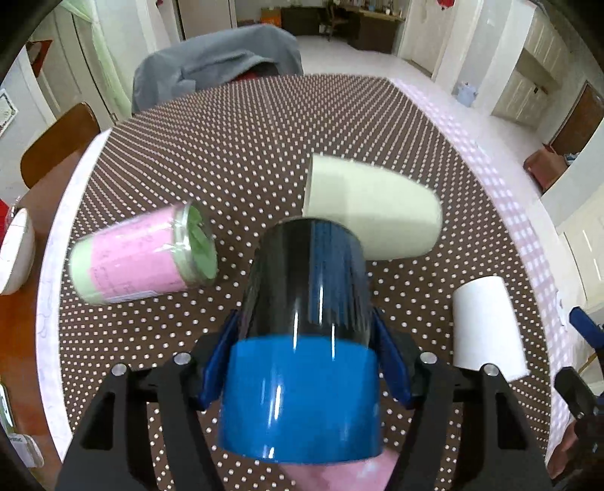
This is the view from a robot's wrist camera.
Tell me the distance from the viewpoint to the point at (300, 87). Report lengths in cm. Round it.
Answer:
The depth is 34 cm.
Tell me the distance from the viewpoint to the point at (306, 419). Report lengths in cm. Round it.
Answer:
The depth is 6 cm.
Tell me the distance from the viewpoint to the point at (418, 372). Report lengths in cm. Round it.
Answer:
The depth is 7 cm.
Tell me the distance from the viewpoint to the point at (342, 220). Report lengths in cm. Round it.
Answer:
The depth is 14 cm.
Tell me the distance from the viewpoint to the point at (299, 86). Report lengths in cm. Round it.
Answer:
The depth is 34 cm.
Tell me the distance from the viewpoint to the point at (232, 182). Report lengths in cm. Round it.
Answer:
The depth is 24 cm.
